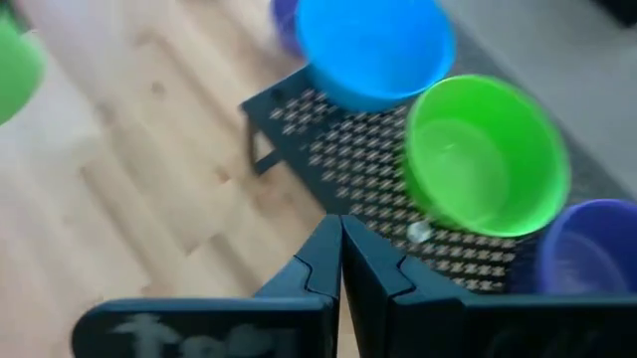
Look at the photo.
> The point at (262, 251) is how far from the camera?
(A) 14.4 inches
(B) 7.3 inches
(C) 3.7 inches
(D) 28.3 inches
A
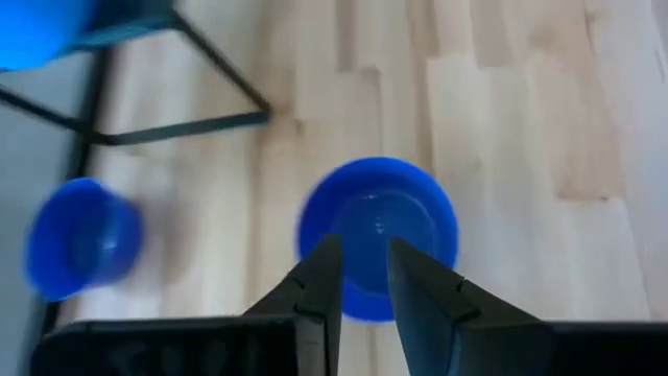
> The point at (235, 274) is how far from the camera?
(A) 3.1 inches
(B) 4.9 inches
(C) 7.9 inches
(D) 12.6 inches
D
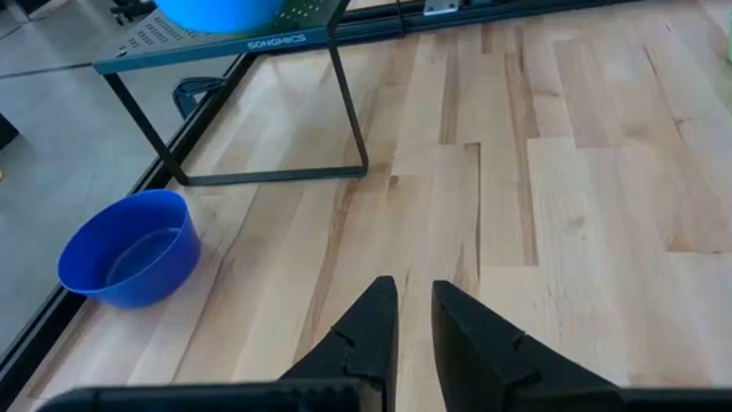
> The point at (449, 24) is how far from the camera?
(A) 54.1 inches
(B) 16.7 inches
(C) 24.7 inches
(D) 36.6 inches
C
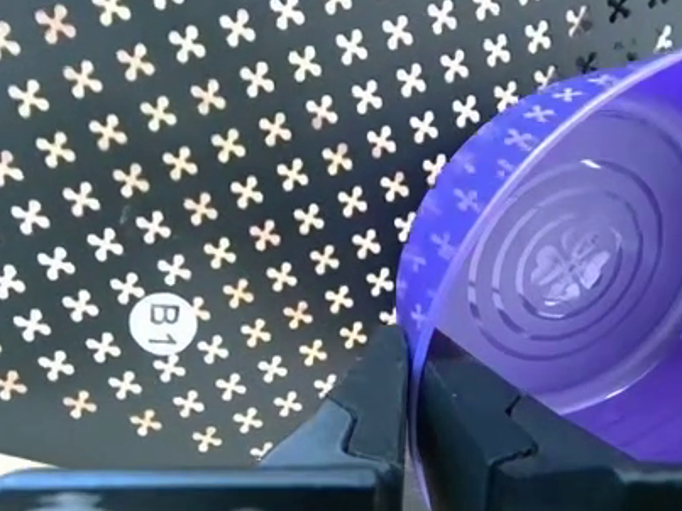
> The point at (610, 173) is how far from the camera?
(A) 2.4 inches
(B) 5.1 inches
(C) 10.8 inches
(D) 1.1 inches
B
